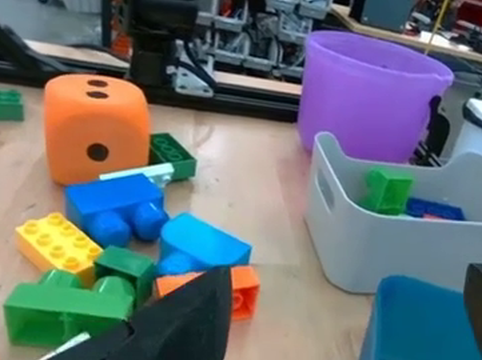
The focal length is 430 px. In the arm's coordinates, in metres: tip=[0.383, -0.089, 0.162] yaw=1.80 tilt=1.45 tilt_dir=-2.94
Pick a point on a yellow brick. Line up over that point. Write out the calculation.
Yellow brick: pixel (55, 246)
Spot straight below the gripper: below the picture
Gap right in the picture ~ -0.154 m
Gap up in the picture ~ 0.155 m
Picture right, in the arm's axes = (cos(yaw), sin(yaw)) = (cos(1.80), sin(1.80)) = (-0.227, 0.974)
Picture up, in the arm's axes = (-sin(yaw), cos(yaw)) = (-0.974, -0.227)
Move = gap right * picture right + gap up * picture up = -0.154 * (-0.227, 0.974) + 0.155 * (-0.974, -0.227) = (-0.116, -0.185) m
Target = tip + move = (0.383, -0.089) + (-0.116, -0.185) = (0.267, -0.274) m
Distance to move = sqrt((-0.116)**2 + (-0.185)**2) = 0.218 m
Lined up to begin with (within 0.02 m)? 0.218 >= 0.02, so no
